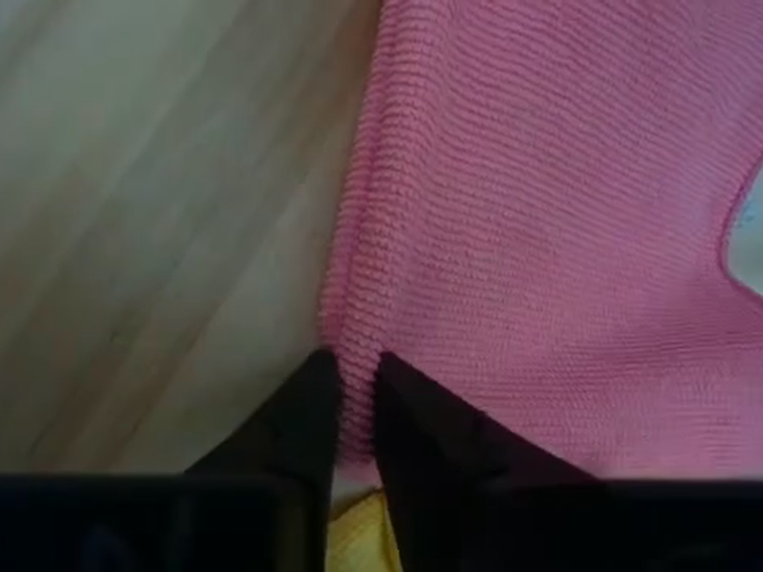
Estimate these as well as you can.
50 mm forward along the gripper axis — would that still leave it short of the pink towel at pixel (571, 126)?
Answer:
No.
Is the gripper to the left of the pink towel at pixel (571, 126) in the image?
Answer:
Yes.
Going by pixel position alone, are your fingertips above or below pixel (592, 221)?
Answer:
Below.
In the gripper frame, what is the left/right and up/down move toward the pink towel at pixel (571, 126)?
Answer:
Right 53 mm and up 51 mm.
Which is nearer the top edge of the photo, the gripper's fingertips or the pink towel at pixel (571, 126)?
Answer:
The pink towel at pixel (571, 126).
